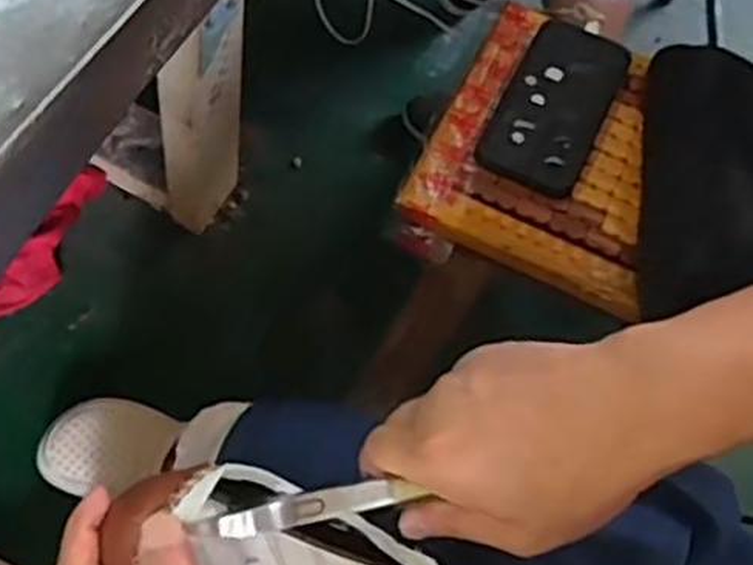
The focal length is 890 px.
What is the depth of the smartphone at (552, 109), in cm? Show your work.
Edge pixels: (588, 32), (517, 183)
True span across the line of sight: about 13.8 cm
Span in pixels = sqrt((588 - 517)^2 + (183 - 32)^2) = 167 px
Distance = focal length * true span / span in pixels = 890 * 13.8 / 167 = 73.5 cm
